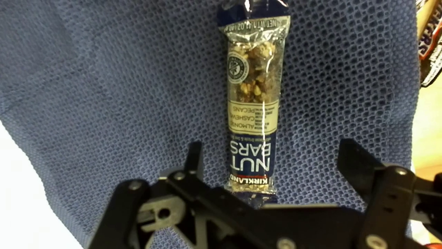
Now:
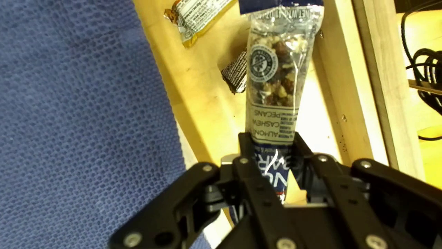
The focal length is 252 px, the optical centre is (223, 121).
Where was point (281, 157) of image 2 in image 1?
moved
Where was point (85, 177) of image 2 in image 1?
[290, 105]
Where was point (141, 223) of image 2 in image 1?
on the gripper
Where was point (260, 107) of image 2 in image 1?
moved
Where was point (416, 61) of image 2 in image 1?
out of view
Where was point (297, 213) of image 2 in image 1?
on the gripper
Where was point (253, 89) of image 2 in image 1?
moved
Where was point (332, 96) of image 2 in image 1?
out of view
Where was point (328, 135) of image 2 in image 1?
out of view
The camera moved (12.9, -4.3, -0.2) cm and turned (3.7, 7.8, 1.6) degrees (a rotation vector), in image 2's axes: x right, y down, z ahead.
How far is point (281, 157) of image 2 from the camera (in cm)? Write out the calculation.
Match in image 1: it moved, so can't triangulate
Depth by eye ≈ 15.5 cm
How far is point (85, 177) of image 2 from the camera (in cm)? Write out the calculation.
Match in image 1: (290, 105)
Lens distortion: small
With the camera's turn undone = (290, 105) rotated by (-3.7, -7.8, -1.6) degrees = (254, 120)
Shift in x = 254 − 85 = 169 px
Pixels from centre = 254 − 223 = 31 px
Depth = (focal length × move right − pixels from centre × move ahead) / shift = (252 × 12.9 − 31 × (-0.2)) / 169 = (3250.8 − (-6.2)) / 169 = 3257 / 169 = 19.3 cm
